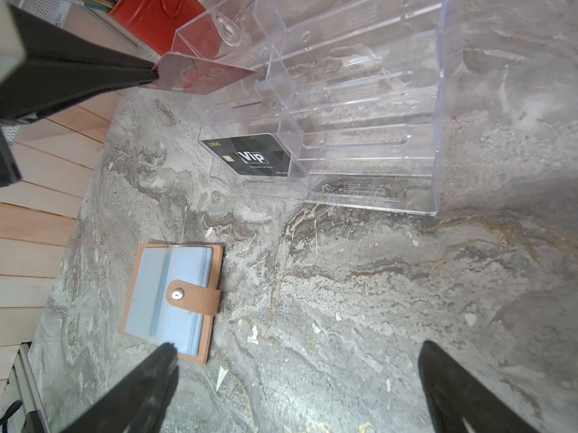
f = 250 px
Range to pixel 313,65? Round it. 25 cm
I need to know which of pixel 44,179 and pixel 300,272 is farther from the camera. pixel 44,179
Where along the depth axis is pixel 444,149, counting from the camera? Round it. 16 cm
i need the depth for pixel 83,270
Round it. 47 cm
Please report how much more distance separates the camera from pixel 77,387 than from pixel 197,78. Round it. 20 cm
how far is pixel 44,179 from pixel 300,272 in real life
Round it. 67 cm
